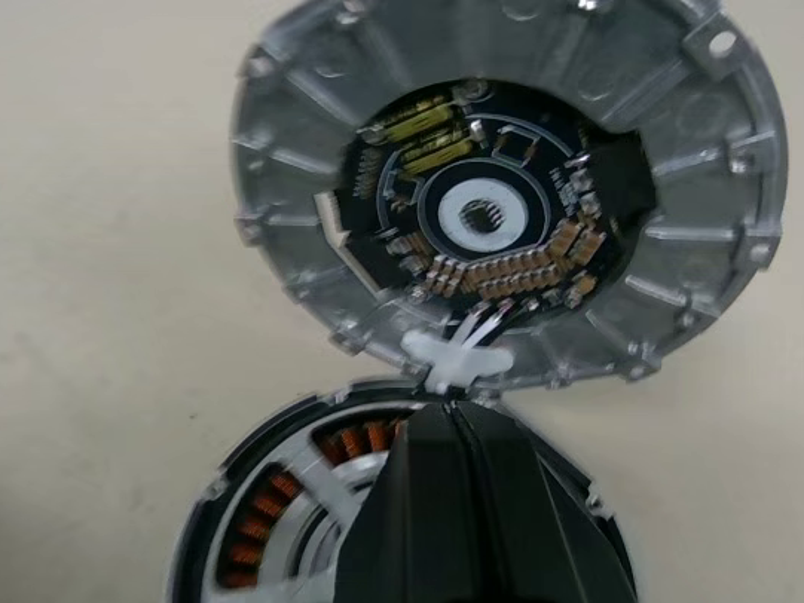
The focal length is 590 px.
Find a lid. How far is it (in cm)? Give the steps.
Position in the image: (544, 181)
Opposite edges: (238, 195), (783, 195)
Span in pixels = 783 - 238 = 545 px
Actual span ~ 9.1 cm
Depth = focal length * actual span / span in pixels = 590 * 9.1 / 545 = 9.9 cm
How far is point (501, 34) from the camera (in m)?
0.082
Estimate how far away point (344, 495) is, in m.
0.131
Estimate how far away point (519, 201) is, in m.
0.106
